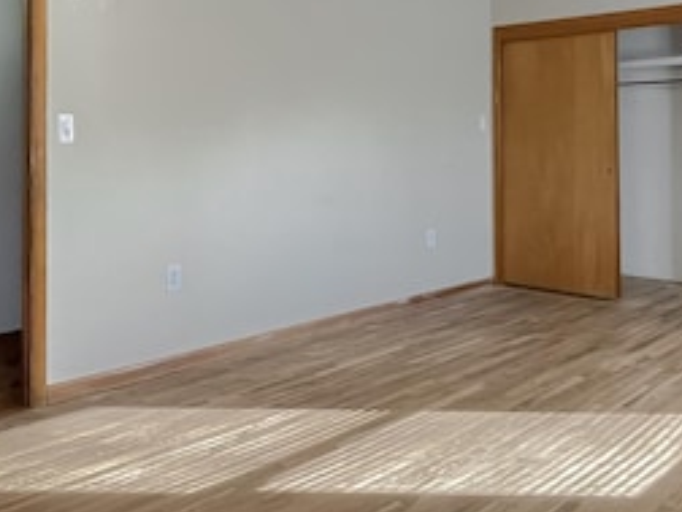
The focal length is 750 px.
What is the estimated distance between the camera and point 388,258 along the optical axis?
16.8 feet

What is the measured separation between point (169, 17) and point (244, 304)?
5.28 feet

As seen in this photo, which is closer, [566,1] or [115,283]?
[115,283]

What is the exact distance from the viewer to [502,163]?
5.92 meters

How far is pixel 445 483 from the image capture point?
264 centimetres

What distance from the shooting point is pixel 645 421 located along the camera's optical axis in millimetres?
3172

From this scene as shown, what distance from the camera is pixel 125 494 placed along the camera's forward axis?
2586 millimetres

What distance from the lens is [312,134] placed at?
4.51 m

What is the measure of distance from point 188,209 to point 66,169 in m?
0.69

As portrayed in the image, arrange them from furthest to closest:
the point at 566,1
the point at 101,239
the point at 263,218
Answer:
the point at 566,1 → the point at 263,218 → the point at 101,239

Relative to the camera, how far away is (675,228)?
5.90m

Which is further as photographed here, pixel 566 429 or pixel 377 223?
pixel 377 223

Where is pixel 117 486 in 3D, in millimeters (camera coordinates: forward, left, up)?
(2645, 736, -736)

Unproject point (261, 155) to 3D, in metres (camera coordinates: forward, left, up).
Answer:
(4.24, 0.45, 0.59)

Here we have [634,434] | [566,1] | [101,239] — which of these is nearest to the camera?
[634,434]

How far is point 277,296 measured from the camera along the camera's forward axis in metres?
4.43

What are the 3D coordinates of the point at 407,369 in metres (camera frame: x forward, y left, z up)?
(3.90, -0.34, -0.54)

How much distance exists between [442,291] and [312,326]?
1323 millimetres

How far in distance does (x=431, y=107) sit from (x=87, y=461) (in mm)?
3464

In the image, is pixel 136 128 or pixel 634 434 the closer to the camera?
pixel 634 434

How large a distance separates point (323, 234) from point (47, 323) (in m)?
1.78

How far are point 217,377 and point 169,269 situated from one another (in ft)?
1.94

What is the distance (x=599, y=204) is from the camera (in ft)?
17.7
